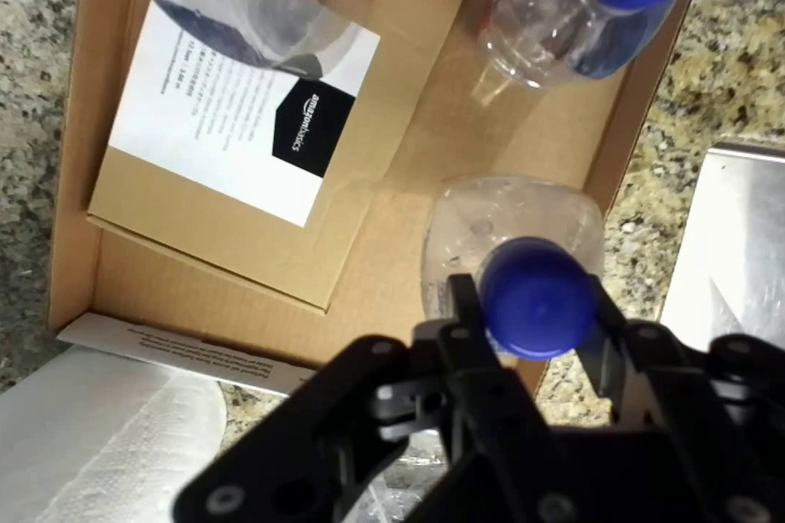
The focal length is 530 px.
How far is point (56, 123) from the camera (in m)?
0.357
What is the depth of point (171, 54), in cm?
32.2
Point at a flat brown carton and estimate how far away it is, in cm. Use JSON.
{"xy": [203, 240], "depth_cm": 35.8}
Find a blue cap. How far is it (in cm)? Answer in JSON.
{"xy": [544, 313], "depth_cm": 14.8}
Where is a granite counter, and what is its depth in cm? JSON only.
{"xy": [12, 167], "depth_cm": 36.4}
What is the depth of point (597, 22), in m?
0.235
